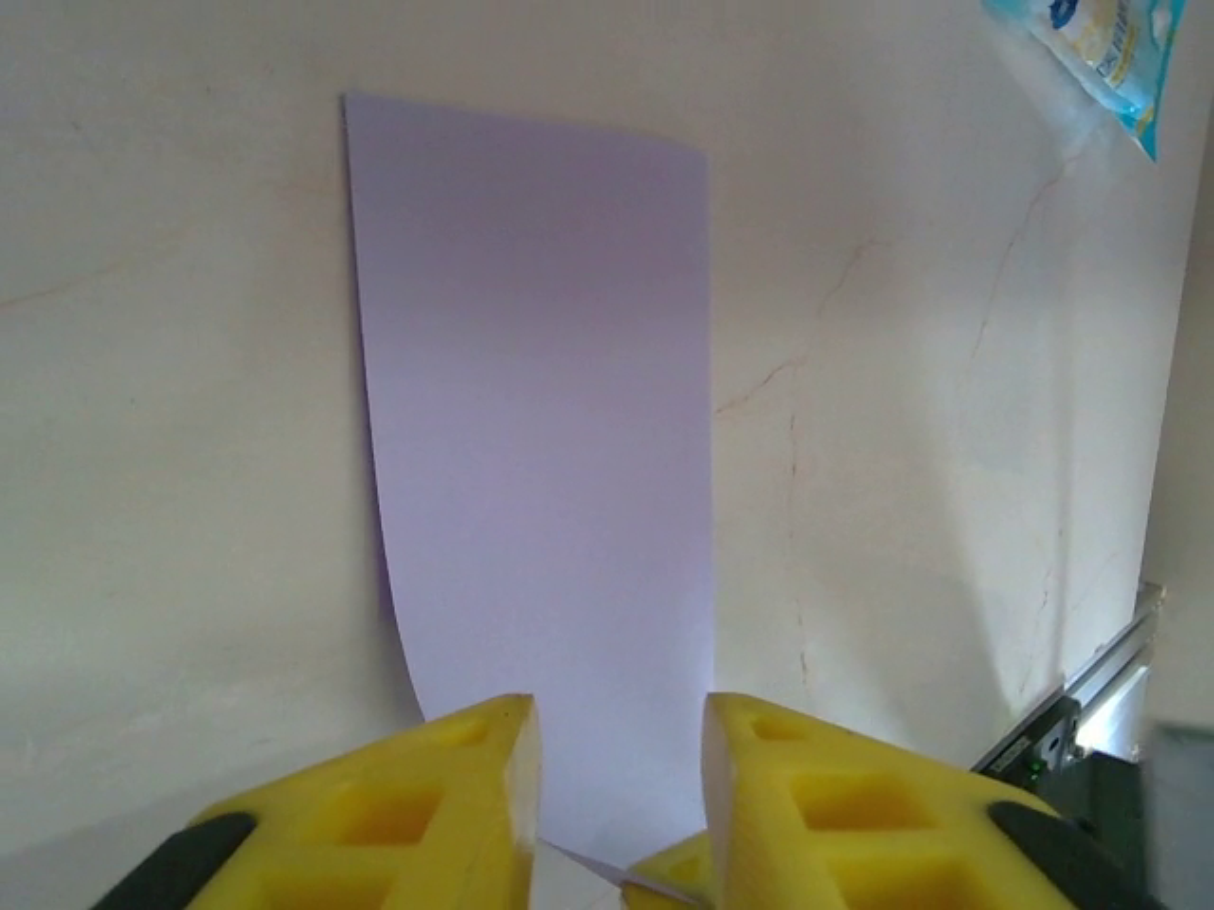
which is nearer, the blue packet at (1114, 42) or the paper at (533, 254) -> The paper
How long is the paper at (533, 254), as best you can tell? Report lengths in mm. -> Around 179 mm
